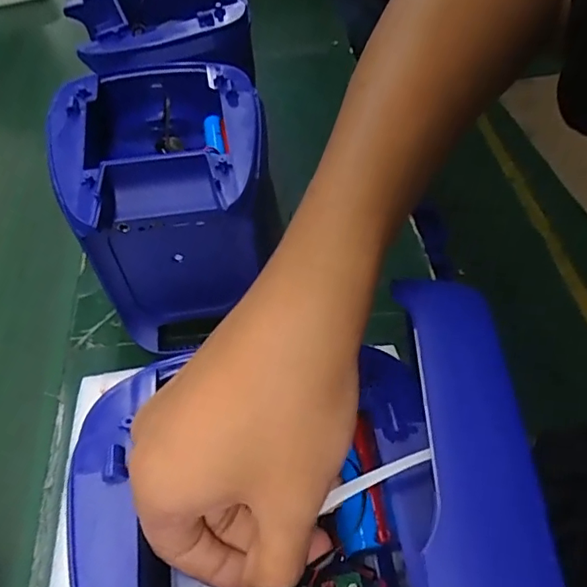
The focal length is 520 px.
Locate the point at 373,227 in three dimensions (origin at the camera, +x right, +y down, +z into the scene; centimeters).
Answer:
(3.1, -2.6, 20.1)

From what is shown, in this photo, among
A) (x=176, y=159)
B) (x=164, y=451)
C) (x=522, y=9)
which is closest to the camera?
(x=164, y=451)

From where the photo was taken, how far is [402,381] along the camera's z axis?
0.830ft

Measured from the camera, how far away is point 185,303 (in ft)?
1.62

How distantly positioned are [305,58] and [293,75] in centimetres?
6.6

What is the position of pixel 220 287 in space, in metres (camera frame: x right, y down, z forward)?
(-0.068, -0.005, 0.484)

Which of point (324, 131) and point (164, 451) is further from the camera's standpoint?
point (324, 131)

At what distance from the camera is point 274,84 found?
794 millimetres

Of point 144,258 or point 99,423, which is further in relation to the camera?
point 144,258

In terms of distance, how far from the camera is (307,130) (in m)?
0.83

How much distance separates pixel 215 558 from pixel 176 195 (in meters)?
0.26

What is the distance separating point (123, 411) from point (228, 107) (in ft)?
0.90

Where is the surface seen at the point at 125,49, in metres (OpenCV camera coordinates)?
(-0.161, -0.235, 0.500)

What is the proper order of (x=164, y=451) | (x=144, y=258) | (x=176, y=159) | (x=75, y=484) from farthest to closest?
(x=144, y=258) > (x=176, y=159) > (x=75, y=484) > (x=164, y=451)

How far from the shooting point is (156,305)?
486 mm

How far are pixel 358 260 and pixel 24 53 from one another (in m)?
0.99

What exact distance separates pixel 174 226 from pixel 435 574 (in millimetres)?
313

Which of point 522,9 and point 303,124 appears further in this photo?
point 303,124

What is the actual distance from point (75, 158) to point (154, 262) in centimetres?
10.2

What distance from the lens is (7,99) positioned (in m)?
0.89

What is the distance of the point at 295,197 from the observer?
0.83m

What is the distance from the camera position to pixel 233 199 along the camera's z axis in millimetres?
370

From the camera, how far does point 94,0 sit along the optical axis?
0.56 meters
